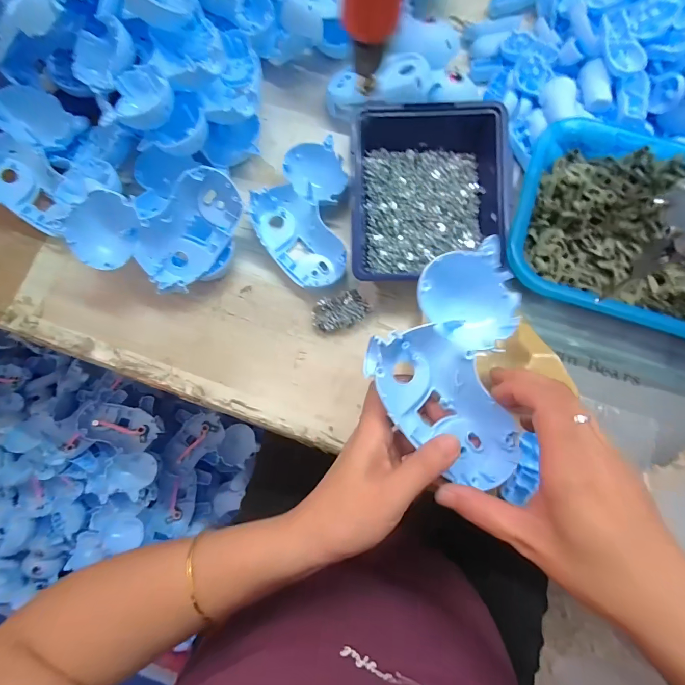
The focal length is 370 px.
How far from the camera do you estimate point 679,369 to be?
1.165 feet

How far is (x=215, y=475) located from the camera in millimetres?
745

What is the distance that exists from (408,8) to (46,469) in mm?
841

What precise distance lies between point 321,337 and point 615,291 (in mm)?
278

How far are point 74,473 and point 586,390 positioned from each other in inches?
30.97

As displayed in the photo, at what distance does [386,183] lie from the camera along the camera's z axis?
37.9 centimetres

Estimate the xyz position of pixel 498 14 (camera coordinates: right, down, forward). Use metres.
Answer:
(0.189, -0.399, 0.449)

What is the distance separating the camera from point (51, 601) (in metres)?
0.249

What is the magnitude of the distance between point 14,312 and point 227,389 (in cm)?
25.0

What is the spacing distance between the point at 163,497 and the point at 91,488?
11.5 cm

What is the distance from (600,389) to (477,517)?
222 millimetres

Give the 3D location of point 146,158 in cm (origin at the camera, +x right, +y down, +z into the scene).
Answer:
(-20.5, -19.3, 38.8)

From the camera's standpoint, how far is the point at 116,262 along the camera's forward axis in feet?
1.152

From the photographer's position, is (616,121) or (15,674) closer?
(15,674)

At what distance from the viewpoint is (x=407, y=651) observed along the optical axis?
241 mm

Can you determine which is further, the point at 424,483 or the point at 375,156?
the point at 375,156

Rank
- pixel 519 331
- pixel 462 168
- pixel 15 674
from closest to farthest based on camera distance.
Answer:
1. pixel 15 674
2. pixel 519 331
3. pixel 462 168

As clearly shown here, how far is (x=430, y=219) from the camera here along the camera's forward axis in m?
0.382

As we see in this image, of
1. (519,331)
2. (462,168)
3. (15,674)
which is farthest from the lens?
(462,168)

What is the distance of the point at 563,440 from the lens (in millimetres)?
204

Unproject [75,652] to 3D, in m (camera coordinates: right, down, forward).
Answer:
(-0.166, 0.193, 0.230)

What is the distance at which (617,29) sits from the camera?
0.359 meters

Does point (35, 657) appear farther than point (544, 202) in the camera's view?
No
